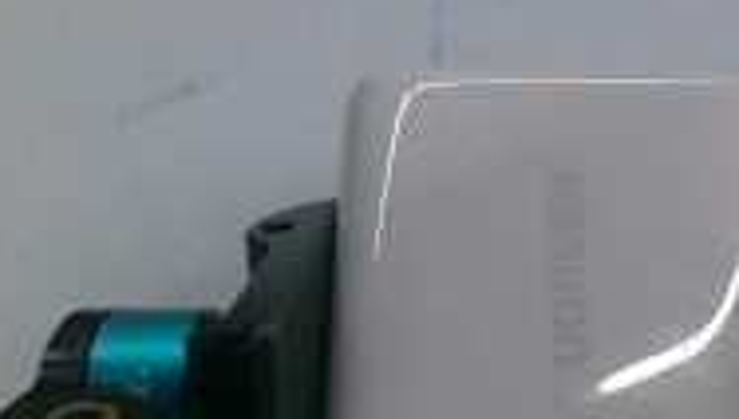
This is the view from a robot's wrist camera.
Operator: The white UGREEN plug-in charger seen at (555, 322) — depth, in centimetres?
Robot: That's 8.5 cm.
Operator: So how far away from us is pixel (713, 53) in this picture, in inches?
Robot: Close to 5.5 in.
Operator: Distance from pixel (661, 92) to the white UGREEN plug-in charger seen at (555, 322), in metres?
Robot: That's roughly 0.032 m.
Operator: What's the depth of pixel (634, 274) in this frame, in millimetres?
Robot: Somewhere near 86 mm.
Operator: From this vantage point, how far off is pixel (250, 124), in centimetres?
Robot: 14.5 cm from the camera.
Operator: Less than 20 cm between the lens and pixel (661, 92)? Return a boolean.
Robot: True
